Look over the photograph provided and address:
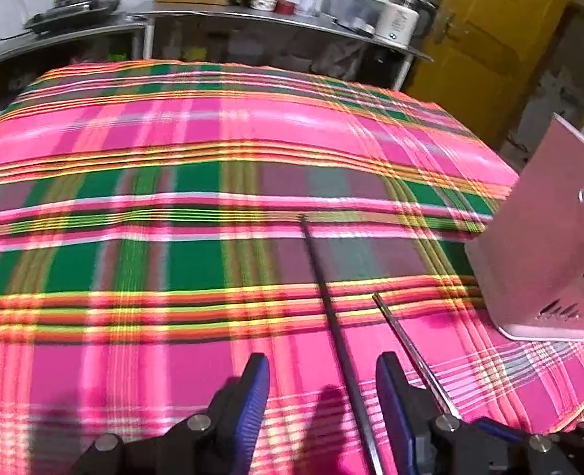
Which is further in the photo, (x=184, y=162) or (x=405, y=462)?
(x=184, y=162)

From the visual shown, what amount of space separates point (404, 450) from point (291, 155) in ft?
0.785

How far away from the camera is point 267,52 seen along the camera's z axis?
1307mm

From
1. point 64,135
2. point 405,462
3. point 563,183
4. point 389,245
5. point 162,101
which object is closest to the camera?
point 405,462

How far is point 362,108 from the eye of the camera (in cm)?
42.6

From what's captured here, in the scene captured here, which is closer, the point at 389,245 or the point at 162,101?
the point at 389,245

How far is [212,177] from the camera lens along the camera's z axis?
229 millimetres

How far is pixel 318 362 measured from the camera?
15.1 cm

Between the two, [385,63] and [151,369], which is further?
[385,63]

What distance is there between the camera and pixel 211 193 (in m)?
0.218

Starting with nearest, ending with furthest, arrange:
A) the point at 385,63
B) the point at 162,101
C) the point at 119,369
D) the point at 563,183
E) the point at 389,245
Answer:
the point at 119,369, the point at 563,183, the point at 389,245, the point at 162,101, the point at 385,63

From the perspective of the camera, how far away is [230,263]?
7.19 inches

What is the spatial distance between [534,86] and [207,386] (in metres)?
3.777

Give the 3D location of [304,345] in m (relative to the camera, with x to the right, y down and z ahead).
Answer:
(0.006, 0.054, 0.156)

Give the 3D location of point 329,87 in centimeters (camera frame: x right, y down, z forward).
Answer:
(5.3, -23.2, 45.6)

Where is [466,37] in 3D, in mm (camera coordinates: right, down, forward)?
(789, -996, 1154)

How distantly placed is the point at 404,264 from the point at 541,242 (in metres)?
0.099

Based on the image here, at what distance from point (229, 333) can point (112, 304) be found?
0.214ft

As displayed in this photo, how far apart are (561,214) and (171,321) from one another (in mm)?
235

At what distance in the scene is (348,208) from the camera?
239 mm

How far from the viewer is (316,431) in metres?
0.125

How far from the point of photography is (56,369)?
0.115m

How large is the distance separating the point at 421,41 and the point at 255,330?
1484 millimetres
